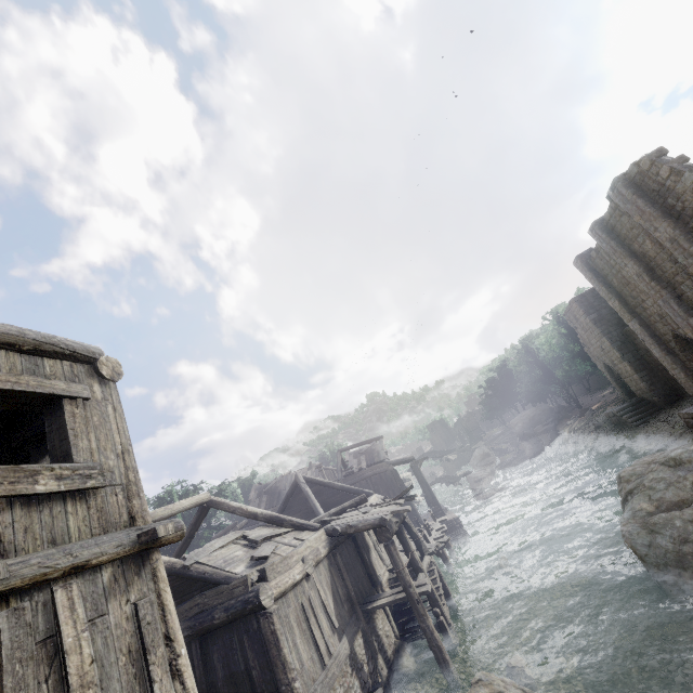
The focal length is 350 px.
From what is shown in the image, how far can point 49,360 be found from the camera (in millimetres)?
4691

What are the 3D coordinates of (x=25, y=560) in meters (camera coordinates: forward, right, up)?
(3.28, -3.04, -2.02)

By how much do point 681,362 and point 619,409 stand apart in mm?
8657

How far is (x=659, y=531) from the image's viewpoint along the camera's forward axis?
1073 cm

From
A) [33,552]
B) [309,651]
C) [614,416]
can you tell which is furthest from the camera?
[614,416]

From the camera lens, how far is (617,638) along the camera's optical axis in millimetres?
9773

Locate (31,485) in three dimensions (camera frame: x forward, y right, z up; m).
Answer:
(3.66, -3.32, -1.47)

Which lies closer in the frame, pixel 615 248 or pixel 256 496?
pixel 615 248

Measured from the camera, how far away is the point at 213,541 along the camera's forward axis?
1085 centimetres

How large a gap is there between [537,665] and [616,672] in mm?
2251

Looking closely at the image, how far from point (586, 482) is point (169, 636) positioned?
27926 millimetres

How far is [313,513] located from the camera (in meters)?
22.6

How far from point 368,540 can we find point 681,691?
1129 cm

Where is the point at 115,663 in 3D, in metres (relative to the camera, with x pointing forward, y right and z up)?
(3.49, -2.33, -3.19)

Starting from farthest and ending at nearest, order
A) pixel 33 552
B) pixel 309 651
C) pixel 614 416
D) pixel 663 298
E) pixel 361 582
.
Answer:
pixel 614 416, pixel 663 298, pixel 361 582, pixel 309 651, pixel 33 552

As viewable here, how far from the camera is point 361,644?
37.6 feet

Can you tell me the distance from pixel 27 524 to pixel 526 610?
53.6 feet

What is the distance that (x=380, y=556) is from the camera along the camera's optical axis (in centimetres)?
1688

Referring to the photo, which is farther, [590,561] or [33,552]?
[590,561]

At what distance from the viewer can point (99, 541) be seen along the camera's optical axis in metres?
3.88

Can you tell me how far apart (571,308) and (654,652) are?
95.6ft

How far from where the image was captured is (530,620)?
41.2 ft

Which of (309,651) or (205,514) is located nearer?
(309,651)
